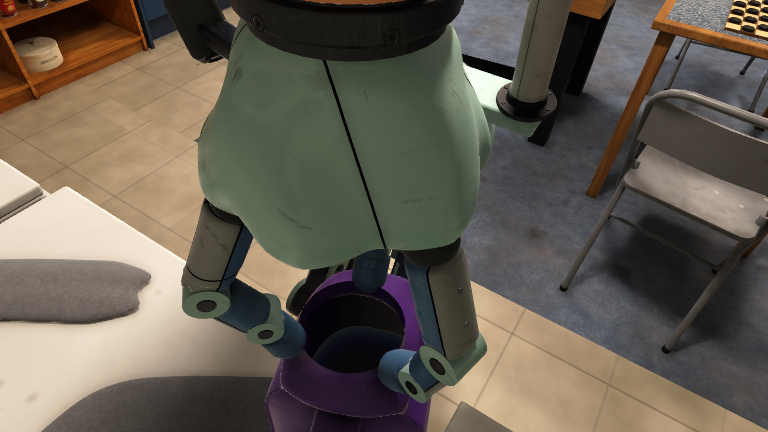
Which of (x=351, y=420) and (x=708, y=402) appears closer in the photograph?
(x=351, y=420)

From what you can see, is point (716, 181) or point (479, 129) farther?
point (716, 181)

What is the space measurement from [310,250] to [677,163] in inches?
64.05

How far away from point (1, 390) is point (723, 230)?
59.13 inches

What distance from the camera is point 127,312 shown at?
573 millimetres

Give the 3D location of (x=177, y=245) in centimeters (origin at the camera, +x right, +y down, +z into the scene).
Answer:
(-73.3, 10.5, 175.1)

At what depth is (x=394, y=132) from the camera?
0.121m

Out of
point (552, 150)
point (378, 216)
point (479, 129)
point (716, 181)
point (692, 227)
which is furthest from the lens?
point (552, 150)

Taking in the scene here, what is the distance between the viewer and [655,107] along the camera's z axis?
47.12 inches

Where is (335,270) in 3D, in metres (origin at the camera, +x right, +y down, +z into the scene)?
(-0.109, 0.122, 1.107)

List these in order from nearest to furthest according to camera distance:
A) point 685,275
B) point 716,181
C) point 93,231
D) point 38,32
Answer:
point 93,231 → point 716,181 → point 685,275 → point 38,32

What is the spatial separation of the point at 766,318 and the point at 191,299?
2015mm

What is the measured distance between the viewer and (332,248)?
0.132 meters

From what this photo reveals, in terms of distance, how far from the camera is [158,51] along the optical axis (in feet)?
8.960

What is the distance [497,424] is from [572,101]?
2386 mm

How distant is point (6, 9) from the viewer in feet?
6.981

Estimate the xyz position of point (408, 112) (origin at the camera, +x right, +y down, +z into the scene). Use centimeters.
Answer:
(0.6, -2.5, 12.0)

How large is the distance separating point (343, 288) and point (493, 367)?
132.6cm

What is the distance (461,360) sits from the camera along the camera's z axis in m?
0.171

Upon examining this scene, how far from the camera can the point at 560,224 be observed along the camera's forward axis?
6.293ft

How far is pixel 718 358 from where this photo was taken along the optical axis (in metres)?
1.532

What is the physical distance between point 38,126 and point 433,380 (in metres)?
2.590

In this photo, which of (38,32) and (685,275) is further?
(38,32)
